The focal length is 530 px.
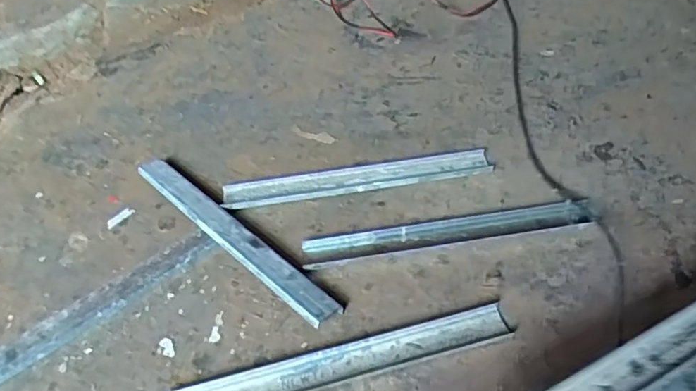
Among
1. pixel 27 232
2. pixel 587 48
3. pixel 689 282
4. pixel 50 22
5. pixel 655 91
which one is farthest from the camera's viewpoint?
pixel 50 22

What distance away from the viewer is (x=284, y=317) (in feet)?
1.992

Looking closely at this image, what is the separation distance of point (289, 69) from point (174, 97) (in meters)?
0.197

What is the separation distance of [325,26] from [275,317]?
0.598 metres

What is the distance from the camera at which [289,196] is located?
71.9cm

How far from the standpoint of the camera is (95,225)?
28.06 inches

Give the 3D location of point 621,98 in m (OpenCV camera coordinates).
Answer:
(0.418, -0.147, 0.800)

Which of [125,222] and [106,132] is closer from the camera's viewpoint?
[125,222]

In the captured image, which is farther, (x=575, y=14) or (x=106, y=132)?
(x=575, y=14)

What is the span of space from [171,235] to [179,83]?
326 millimetres

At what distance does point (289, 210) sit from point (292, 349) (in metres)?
0.198

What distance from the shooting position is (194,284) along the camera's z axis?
0.645m

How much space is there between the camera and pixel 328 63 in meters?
0.925

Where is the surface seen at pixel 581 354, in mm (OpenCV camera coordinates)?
(249, 169, 561)

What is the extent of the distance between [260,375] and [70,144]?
0.509m

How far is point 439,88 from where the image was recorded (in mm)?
850

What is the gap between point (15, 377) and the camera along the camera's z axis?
1.890 ft

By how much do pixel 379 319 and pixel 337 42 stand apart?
1.829 ft

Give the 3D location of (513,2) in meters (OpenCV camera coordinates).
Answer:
(0.316, -0.368, 1.002)

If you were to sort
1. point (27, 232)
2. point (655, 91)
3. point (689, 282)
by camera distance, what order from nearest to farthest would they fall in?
point (689, 282) < point (27, 232) < point (655, 91)

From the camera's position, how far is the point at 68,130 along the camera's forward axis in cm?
84.7

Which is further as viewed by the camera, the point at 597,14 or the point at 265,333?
the point at 597,14

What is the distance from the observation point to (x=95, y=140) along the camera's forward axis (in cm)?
82.7
